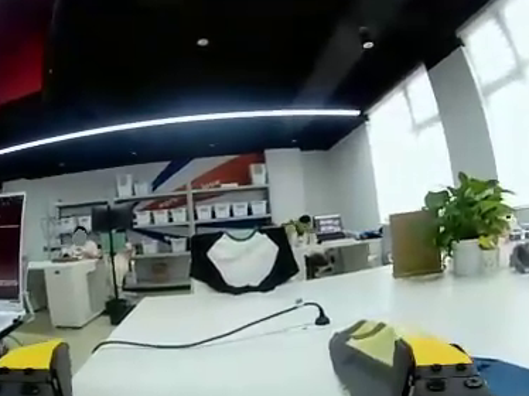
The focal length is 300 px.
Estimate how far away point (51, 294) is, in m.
2.889
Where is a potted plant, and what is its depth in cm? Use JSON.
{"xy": [471, 212], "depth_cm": 78.1}
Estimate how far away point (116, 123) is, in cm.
378.4
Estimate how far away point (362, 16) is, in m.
2.043
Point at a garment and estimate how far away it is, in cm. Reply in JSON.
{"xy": [232, 265], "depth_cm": 129.1}
